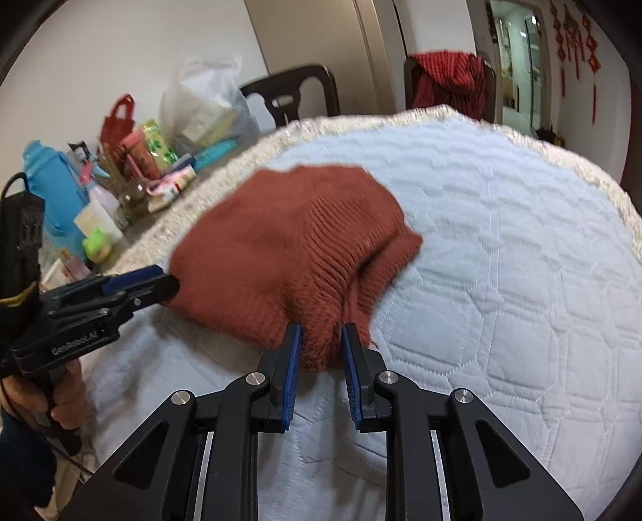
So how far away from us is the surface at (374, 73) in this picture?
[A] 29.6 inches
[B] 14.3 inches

A

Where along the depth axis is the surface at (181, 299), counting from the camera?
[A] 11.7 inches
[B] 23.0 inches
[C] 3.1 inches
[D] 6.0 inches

D

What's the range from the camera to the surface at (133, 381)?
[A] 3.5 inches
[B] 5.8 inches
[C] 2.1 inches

B

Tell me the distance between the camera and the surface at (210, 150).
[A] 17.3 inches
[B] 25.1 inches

B

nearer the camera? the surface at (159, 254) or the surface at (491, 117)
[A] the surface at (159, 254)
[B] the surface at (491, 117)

A

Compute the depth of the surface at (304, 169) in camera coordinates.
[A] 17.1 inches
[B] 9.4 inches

B

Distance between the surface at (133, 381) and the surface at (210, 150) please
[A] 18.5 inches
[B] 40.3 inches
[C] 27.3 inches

C

